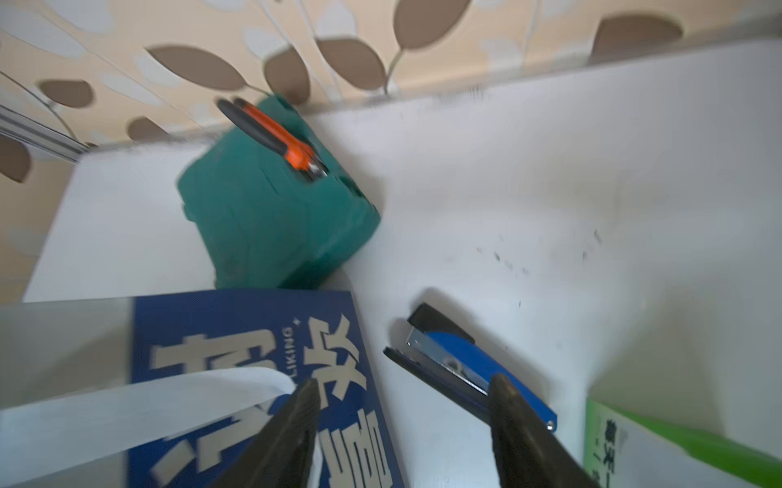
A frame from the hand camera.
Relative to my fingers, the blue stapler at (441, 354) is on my right.
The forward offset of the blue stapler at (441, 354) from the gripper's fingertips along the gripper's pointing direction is 4.9 inches.
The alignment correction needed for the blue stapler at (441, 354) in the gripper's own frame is 1.6 inches right and 4.7 inches down.
